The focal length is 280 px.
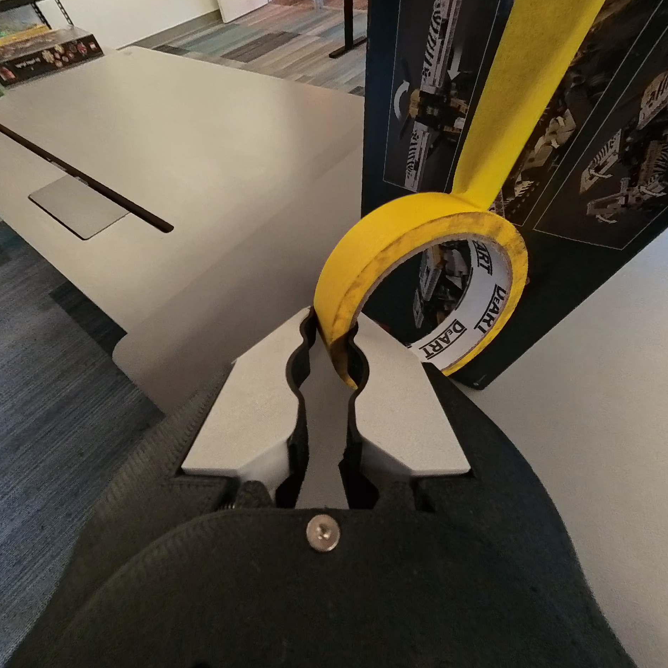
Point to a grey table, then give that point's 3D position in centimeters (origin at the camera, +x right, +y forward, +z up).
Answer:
[176, 123], at (-39.8, 71.6, 52.8)

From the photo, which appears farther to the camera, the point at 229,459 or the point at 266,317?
the point at 266,317

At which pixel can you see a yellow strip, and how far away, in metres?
(507, 105), 0.101 metres

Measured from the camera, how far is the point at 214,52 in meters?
3.188

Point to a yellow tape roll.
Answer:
(415,259)

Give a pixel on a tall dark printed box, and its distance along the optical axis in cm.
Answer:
(580, 142), 10.7 cm

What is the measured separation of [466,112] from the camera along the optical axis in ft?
0.392

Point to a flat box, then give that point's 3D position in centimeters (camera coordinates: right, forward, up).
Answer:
(47, 57), at (-107.1, 105.8, 103.1)

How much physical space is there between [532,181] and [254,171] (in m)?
0.578

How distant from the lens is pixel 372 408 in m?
0.079

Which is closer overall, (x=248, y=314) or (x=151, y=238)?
(x=248, y=314)

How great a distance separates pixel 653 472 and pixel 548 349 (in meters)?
0.123

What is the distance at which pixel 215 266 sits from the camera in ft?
1.284

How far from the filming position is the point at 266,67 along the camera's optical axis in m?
2.842

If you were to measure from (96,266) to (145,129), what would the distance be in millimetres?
479

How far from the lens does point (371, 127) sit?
0.485ft

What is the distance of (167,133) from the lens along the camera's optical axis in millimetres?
691

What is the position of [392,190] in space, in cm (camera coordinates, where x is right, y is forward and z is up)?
(3.4, 16.6, 8.3)

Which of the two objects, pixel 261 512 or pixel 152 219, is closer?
pixel 261 512

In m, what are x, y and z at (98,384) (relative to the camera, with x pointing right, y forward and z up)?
(-0.964, 1.155, -0.208)

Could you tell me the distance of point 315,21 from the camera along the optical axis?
349.1cm
